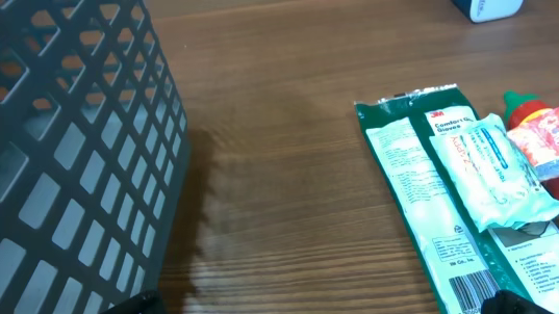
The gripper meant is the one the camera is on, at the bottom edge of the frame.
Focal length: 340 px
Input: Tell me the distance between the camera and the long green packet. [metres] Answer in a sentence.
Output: The long green packet has a depth from the camera of 0.283 meters.
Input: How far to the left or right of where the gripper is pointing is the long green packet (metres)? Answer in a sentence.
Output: Centering the tool tip on the long green packet calls for a sideways translation of 0.164 meters right.
